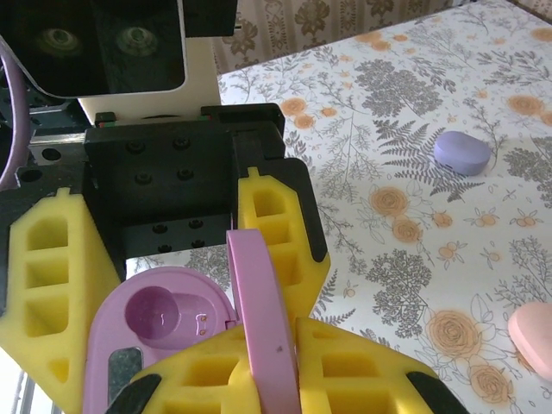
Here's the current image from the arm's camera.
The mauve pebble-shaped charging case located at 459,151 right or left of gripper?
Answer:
right
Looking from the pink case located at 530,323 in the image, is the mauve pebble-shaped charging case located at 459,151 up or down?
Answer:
up
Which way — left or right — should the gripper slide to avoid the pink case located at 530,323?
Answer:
left
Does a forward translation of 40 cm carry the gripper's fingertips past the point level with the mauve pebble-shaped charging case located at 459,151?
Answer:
yes
